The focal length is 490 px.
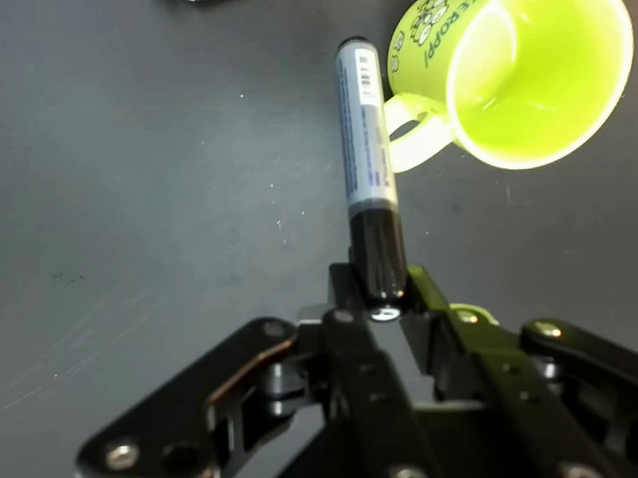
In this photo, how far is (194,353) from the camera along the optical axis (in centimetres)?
37.1

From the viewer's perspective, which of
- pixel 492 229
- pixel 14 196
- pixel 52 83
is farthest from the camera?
pixel 492 229

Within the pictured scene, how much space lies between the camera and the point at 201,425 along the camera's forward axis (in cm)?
8.8

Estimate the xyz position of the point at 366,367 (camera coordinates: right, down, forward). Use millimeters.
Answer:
(9, 26, 99)

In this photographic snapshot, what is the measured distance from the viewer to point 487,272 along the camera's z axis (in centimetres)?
38.8

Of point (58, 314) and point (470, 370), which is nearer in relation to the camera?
point (470, 370)

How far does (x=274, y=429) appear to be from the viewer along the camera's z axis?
0.120 m

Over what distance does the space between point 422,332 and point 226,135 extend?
0.205m

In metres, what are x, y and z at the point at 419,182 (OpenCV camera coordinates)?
(0.069, -0.039, 0.344)

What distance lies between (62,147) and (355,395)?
0.272 m

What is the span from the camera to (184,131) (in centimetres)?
30.0

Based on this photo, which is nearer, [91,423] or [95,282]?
[95,282]

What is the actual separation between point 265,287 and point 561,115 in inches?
8.50

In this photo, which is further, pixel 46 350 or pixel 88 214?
pixel 46 350

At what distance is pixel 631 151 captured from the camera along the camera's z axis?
364 millimetres

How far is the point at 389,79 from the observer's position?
12.03 inches

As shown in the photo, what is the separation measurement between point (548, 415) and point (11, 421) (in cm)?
41.3

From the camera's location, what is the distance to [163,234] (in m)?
0.326

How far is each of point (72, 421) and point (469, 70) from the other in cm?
38.8

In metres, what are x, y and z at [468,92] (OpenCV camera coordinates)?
(0.093, -0.092, 0.313)

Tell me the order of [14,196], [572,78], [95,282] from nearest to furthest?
[572,78] < [14,196] < [95,282]

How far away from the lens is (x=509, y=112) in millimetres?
296

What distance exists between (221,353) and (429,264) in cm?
28.6
